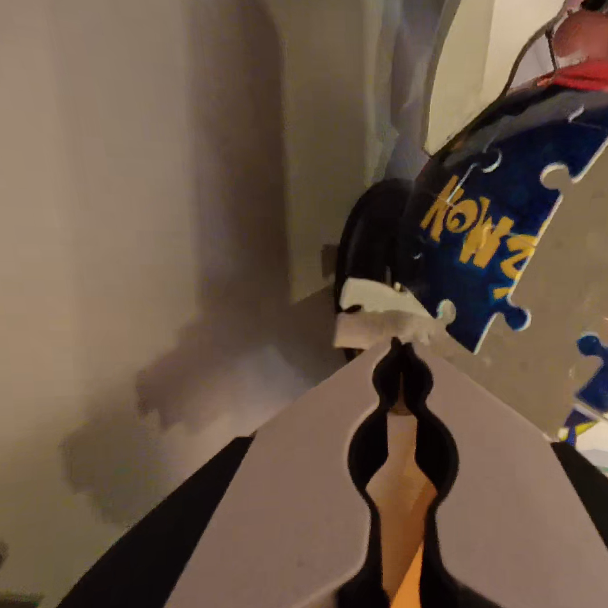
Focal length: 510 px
the surface at <9, 589> depth value - 10 centimetres
straight-line distance the surface at <555, 90> to the surface at <130, 228> - 10 centimetres
the surface at <201, 269> depth from viewpoint - 14 centimetres
real distance the surface at <201, 269> to the surface at <213, 21> - 6 centimetres
3D distance between the surface at <338, 602> and the surface at <9, 589> - 7 centimetres
shallower of the surface at <213, 21> and the surface at <130, 228> - the surface at <130, 228>
